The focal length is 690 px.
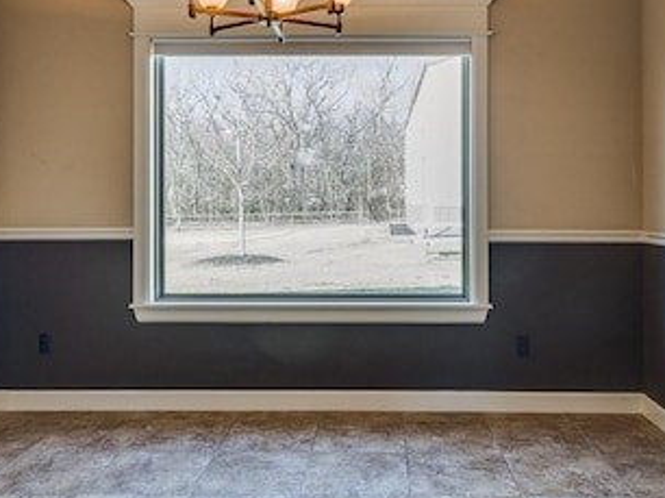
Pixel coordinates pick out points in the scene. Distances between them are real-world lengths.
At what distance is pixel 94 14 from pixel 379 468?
9.65 ft

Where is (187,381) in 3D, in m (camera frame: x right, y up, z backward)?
(-0.85, -0.77, -4.11)

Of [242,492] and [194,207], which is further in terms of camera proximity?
[194,207]

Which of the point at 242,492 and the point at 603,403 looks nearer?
the point at 242,492

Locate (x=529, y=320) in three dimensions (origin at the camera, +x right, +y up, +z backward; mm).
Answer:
(1133, -402, -4065)

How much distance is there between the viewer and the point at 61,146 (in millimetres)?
3989

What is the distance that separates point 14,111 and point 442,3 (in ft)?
8.46

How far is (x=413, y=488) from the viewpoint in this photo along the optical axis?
3.07 metres

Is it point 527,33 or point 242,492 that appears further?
point 527,33

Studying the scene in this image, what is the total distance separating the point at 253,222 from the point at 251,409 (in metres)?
1.09

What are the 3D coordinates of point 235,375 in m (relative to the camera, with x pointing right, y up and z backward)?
(-0.57, -0.73, -4.11)

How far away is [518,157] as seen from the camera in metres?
4.00

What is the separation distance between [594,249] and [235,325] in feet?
6.98

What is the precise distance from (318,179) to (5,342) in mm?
2089

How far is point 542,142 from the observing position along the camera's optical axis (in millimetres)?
3992

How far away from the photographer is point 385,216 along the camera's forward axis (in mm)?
4148

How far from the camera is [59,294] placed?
4063mm

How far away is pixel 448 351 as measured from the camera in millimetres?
4084

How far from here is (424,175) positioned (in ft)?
13.5

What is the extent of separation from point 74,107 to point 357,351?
219 cm

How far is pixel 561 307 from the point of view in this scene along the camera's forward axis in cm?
406
